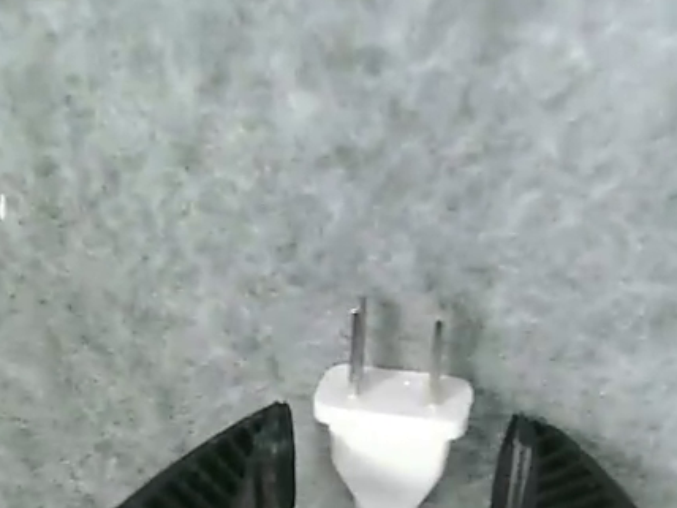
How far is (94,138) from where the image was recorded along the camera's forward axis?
0.113m

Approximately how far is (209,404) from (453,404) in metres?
0.045

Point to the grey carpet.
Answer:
(138, 113)

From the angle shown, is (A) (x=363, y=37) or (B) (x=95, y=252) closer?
(A) (x=363, y=37)

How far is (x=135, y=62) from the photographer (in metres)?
0.106

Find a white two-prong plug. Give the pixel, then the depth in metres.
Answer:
(391, 417), 0.113 metres

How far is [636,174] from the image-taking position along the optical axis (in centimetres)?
10.1

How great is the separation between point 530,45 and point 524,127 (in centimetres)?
1.1

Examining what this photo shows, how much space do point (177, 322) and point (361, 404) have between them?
35 mm

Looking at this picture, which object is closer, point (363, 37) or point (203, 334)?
point (363, 37)

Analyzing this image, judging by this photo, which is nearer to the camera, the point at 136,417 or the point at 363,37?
the point at 363,37

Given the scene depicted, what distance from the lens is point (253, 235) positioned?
0.375 ft

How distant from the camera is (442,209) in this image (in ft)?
0.351

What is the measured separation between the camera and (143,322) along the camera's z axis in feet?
0.410

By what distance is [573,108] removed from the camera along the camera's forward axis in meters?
0.098

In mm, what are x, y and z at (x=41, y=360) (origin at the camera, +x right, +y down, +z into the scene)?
(-56, 20, 133)

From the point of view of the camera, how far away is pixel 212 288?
120 mm

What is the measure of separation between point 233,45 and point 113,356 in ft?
0.199

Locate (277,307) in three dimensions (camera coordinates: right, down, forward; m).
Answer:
(-0.010, 0.009, 0.119)
